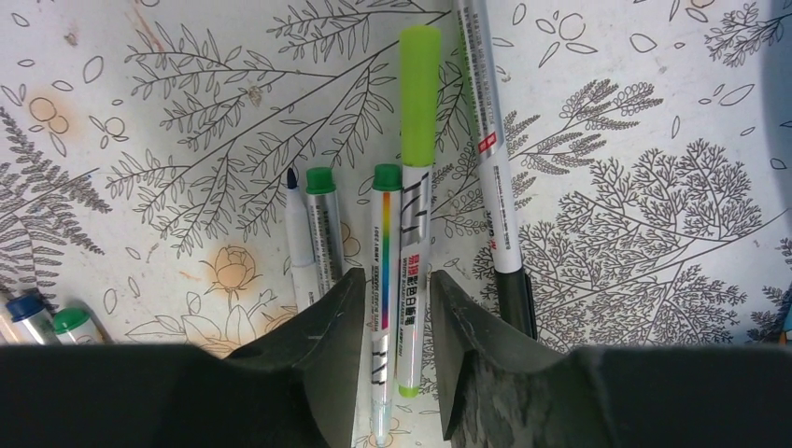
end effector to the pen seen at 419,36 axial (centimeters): 3.7
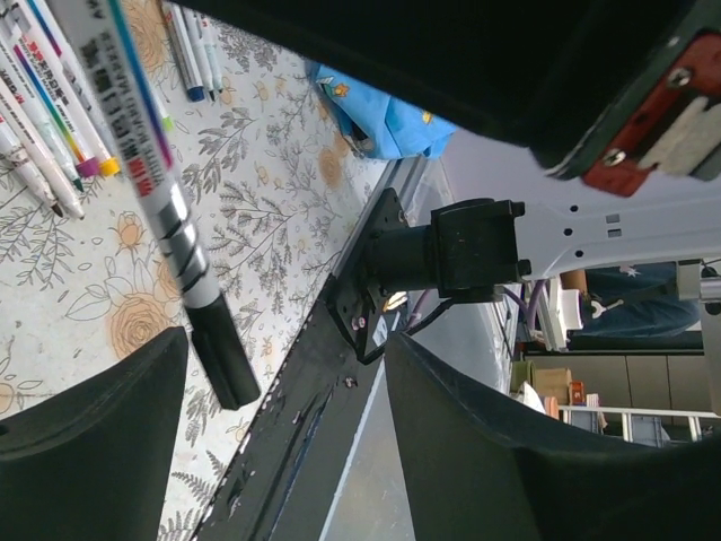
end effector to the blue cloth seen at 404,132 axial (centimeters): 38.3
